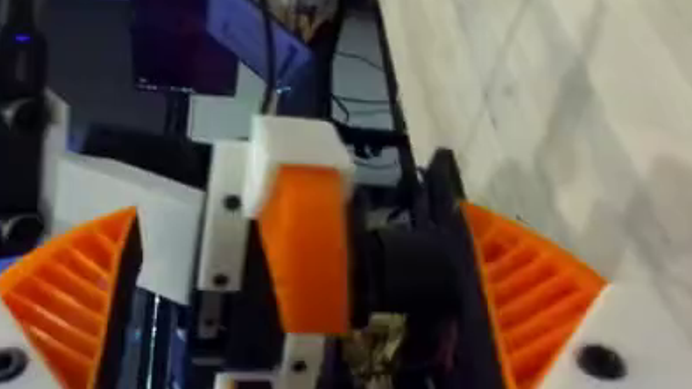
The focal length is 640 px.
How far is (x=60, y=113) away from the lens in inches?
12.42

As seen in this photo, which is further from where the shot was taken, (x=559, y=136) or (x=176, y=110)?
(x=176, y=110)

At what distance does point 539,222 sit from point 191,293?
205 millimetres

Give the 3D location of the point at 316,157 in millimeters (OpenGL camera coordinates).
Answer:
(-11, 13, -226)

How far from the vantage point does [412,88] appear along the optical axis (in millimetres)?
620

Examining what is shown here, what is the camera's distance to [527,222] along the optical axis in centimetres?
40.1

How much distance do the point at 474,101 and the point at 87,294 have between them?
39.0 centimetres

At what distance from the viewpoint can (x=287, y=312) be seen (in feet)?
0.643

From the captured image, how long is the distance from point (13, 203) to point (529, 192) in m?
0.293

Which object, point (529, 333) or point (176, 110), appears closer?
point (529, 333)

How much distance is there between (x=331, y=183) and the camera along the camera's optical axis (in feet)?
0.700

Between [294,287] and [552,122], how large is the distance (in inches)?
9.37

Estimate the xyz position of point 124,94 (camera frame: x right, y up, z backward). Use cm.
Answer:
(-101.4, 45.9, -285.7)

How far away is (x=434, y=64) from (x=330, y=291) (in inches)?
15.86

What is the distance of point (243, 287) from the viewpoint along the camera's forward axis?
0.963 ft

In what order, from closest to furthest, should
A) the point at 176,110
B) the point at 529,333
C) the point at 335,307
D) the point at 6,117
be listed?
the point at 529,333 < the point at 335,307 < the point at 6,117 < the point at 176,110

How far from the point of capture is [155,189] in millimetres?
308

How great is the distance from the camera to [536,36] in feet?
1.323

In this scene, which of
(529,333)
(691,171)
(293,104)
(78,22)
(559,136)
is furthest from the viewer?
(78,22)

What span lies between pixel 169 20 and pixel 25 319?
1.935m

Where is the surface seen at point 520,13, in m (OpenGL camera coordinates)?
(0.111, 0.117, -0.425)

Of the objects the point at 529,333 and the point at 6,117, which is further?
the point at 6,117

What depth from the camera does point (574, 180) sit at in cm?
35.5
